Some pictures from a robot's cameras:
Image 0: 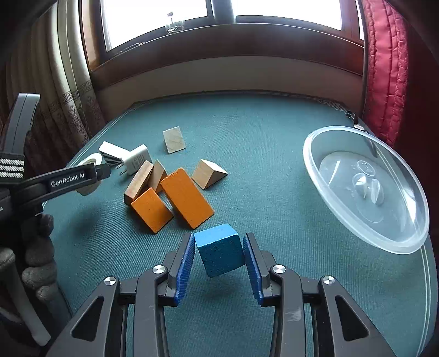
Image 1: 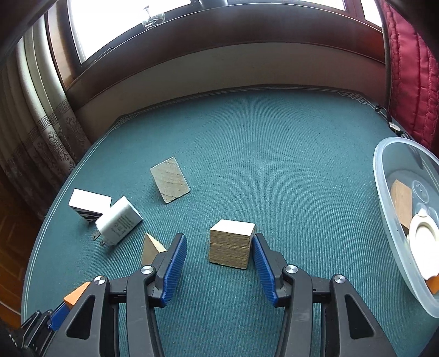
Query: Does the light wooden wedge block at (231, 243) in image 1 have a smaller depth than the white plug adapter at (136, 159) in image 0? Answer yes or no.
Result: Yes
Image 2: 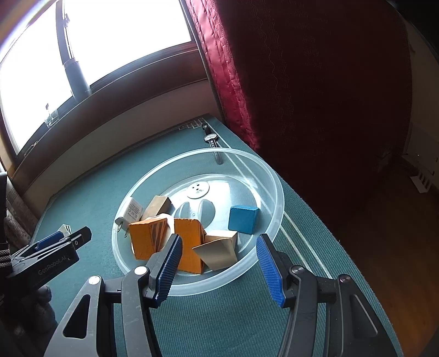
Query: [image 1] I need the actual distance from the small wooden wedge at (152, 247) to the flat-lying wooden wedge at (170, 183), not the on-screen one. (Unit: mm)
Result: Around 77 millimeters
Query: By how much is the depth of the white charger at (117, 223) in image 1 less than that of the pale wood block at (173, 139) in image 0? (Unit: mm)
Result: 125 millimeters
